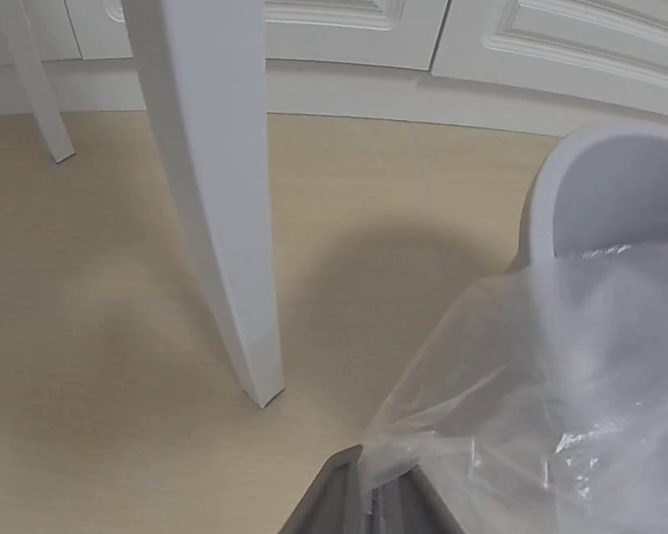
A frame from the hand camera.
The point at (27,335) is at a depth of 336 millimetres.
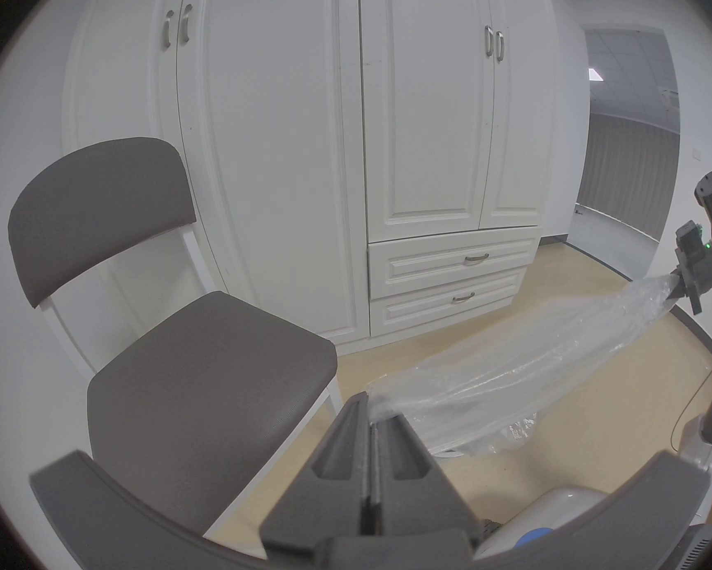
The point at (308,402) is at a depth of 232 millimetres.
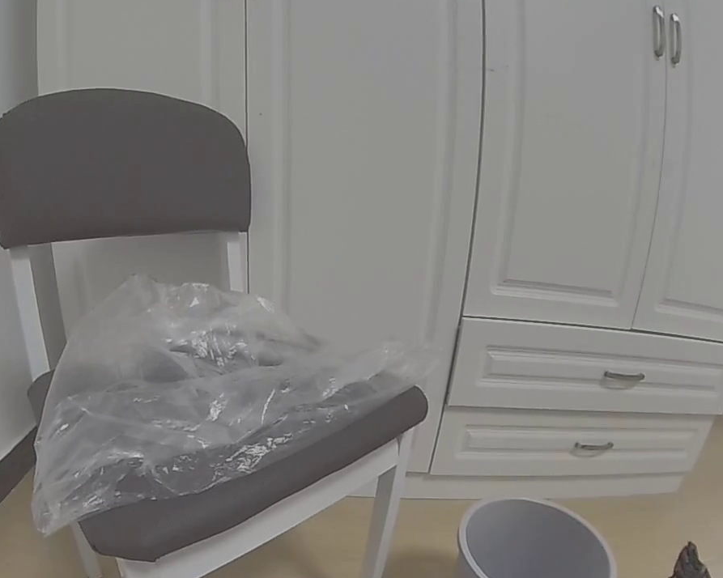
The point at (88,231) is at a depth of 481 millimetres.
